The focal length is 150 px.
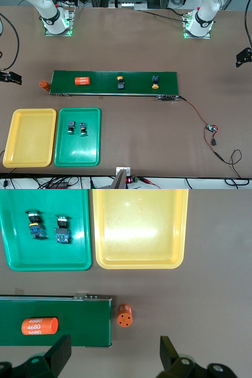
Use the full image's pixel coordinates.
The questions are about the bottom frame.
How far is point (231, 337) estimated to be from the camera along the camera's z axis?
55.5 centimetres

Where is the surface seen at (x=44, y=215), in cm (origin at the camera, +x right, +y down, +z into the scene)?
(-24.6, -20.4, 45.0)

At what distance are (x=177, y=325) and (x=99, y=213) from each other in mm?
445

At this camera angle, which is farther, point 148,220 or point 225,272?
point 225,272

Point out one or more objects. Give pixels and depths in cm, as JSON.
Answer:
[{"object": "loose orange cylinder", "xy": [125, 315], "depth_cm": 44.7}]

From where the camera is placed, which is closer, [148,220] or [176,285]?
[148,220]

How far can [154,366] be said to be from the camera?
574 millimetres

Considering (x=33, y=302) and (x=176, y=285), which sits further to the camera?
(x=176, y=285)

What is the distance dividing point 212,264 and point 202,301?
13.0cm

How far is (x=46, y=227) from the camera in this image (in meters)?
0.457

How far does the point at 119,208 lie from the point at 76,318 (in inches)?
13.81

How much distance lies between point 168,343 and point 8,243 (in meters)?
0.530

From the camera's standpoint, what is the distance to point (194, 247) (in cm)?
48.0

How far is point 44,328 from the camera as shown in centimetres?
42.2

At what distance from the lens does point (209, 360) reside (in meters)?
0.574

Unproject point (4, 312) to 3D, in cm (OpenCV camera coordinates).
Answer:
(-35.7, 8.4, 43.9)

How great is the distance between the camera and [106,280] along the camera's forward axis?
496 millimetres

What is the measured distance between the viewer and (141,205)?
44.8 centimetres
